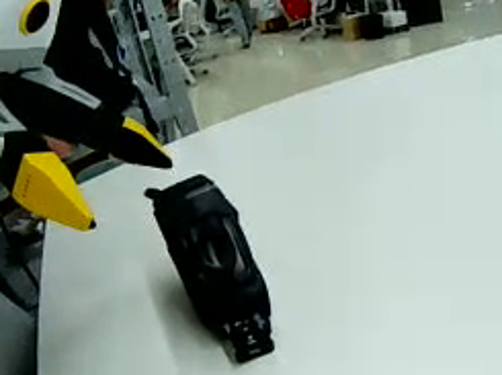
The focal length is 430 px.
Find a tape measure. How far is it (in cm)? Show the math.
Pixel: (212, 263)
Edge pixels: (182, 180), (253, 359)
Size in pixels = √((253 - 182)² + (359 - 180)²) = 193 px
Actual size ≈ 11.6 cm
Distance = focal length · actual size / size in pixels = 430 · 11.6 / 193 = 25.8 cm
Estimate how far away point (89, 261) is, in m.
0.38
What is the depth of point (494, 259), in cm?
27.1
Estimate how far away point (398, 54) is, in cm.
349.4
